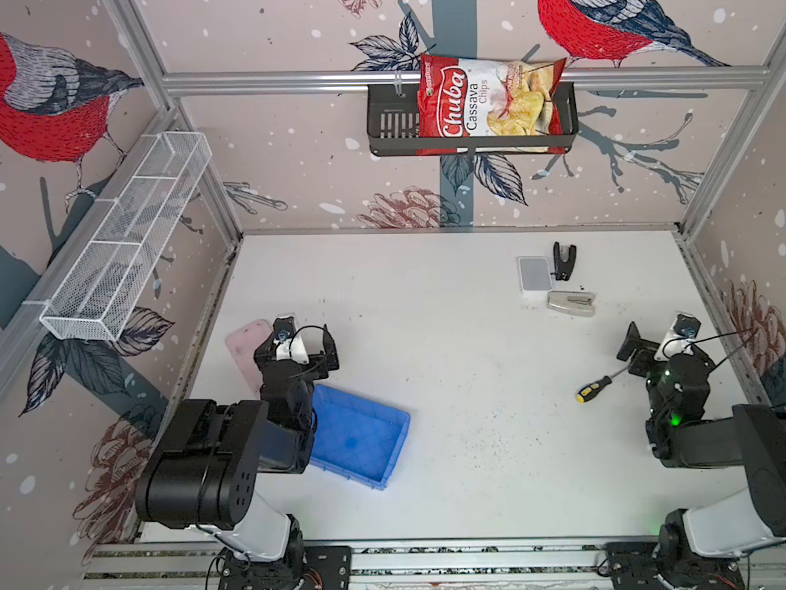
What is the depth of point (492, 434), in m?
0.893
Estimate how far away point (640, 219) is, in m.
1.256
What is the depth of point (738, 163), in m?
1.076
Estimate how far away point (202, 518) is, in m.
0.452
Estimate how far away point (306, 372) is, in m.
0.816
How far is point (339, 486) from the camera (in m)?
0.838
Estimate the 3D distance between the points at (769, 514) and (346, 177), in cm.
98.9
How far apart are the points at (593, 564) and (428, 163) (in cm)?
85.8
